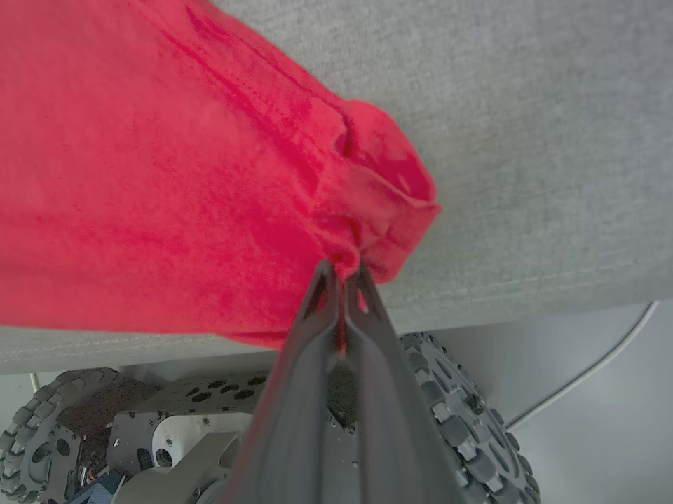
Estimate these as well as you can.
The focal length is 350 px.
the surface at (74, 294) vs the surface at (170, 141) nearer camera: the surface at (170, 141)
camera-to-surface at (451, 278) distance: 0.13 m
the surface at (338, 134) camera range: 0.12 m
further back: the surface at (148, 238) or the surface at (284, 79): the surface at (148, 238)
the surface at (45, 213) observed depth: 0.15 m
